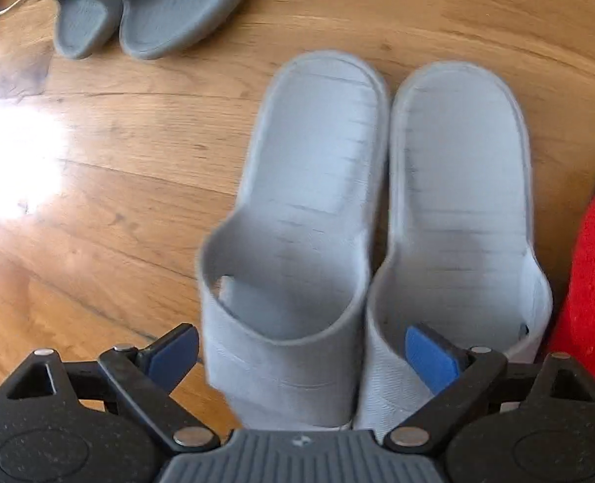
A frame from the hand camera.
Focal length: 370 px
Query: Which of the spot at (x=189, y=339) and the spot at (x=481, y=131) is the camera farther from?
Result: spot at (x=481, y=131)
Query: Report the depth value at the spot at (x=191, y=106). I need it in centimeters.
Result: 22.4
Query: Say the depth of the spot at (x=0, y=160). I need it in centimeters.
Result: 31.3
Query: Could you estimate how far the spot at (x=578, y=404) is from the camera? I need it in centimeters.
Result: 5.8
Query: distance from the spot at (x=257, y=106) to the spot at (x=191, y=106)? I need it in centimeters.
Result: 4.8
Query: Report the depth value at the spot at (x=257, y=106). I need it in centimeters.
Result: 21.0
